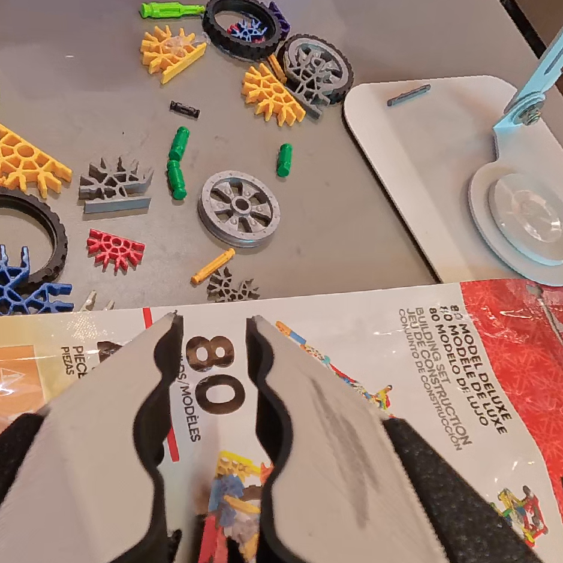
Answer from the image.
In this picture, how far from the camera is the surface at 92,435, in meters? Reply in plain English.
I'd estimate 0.082 m.

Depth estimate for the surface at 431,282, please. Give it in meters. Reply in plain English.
Roughly 0.270 m.

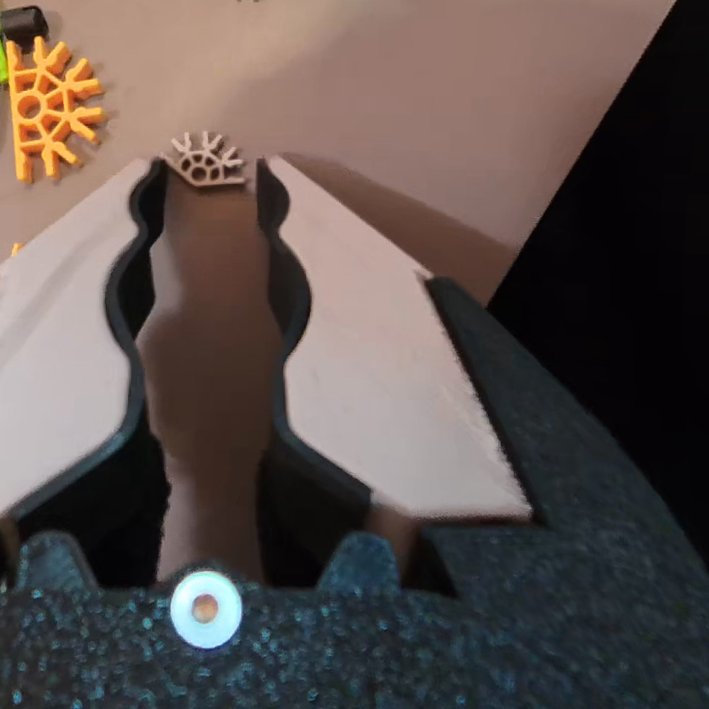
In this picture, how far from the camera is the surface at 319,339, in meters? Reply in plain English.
I'd estimate 0.086 m.

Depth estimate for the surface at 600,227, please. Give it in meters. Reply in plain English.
Roughly 0.161 m.

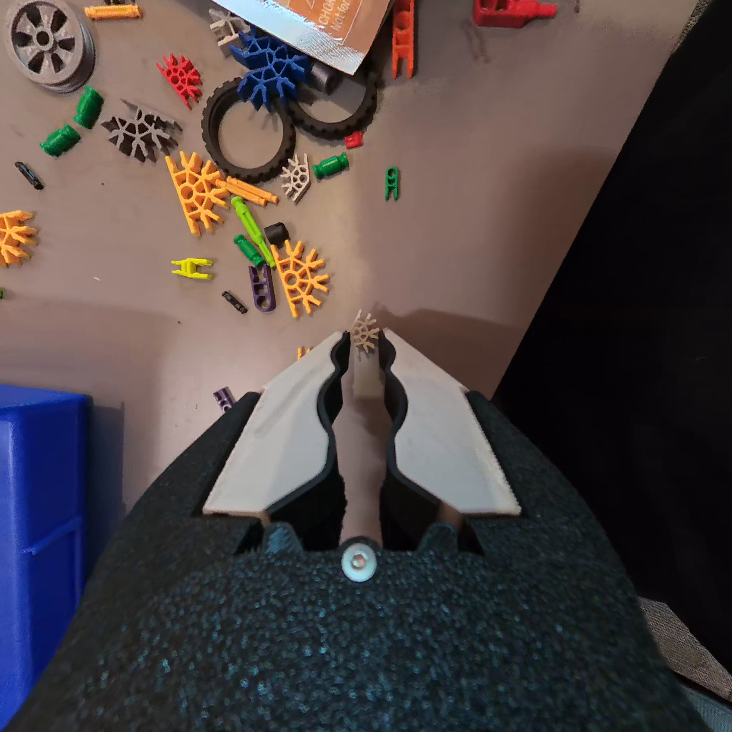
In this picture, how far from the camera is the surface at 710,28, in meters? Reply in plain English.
I'd estimate 0.138 m.

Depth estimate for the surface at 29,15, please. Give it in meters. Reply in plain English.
Roughly 0.146 m.

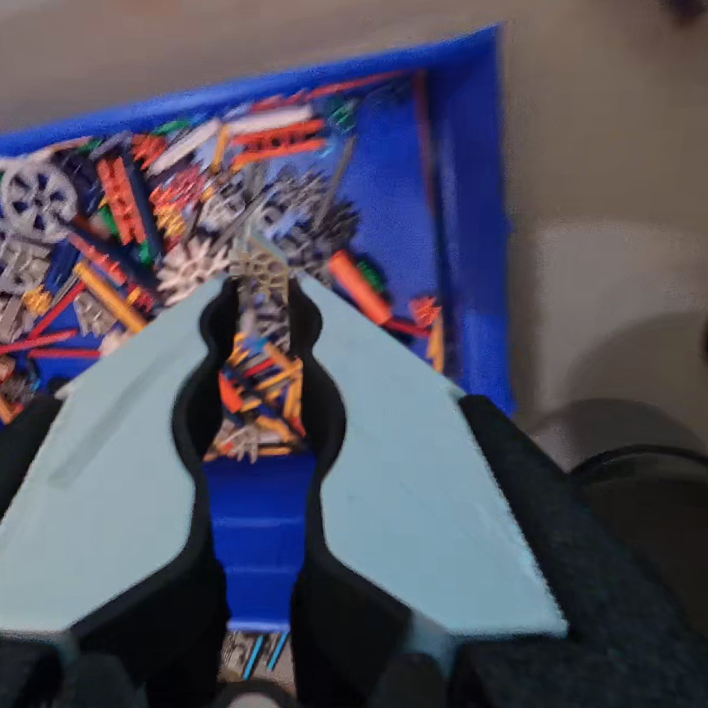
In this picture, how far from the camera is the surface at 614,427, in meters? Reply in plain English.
I'd estimate 0.316 m.

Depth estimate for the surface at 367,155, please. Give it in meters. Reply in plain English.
Roughly 0.247 m.

